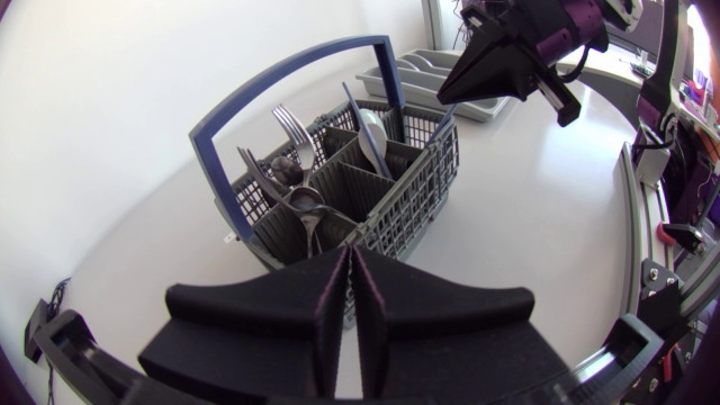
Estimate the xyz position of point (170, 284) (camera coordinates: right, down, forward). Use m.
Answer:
(-0.277, 0.155, 0.301)

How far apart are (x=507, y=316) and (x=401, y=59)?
0.760 metres

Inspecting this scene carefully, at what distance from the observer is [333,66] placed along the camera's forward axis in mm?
866

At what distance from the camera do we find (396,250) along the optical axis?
0.702 ft

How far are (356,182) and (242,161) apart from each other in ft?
1.216

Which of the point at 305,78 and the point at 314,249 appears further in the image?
the point at 305,78

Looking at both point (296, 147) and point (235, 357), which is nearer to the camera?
point (235, 357)

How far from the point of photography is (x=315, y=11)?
0.722 meters

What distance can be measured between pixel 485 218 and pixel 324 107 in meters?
0.482

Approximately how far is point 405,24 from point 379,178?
118.5cm

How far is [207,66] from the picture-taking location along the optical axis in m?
0.556

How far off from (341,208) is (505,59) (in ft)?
0.676

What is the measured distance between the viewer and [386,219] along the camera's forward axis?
18.9 centimetres

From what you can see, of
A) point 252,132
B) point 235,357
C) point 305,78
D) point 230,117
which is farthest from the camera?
point 305,78

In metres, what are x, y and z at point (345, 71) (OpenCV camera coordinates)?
(-0.013, -0.401, 0.849)

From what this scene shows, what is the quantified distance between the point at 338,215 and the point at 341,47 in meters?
0.135

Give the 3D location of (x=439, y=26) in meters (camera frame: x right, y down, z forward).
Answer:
(0.354, -0.621, 0.825)

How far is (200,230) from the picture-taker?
0.381m

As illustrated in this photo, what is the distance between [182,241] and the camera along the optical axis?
370 mm

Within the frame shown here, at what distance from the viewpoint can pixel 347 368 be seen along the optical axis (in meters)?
0.191

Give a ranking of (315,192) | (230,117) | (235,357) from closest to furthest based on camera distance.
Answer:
(235,357) → (230,117) → (315,192)

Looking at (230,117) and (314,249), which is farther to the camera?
(314,249)

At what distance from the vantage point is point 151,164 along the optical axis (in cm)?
52.3
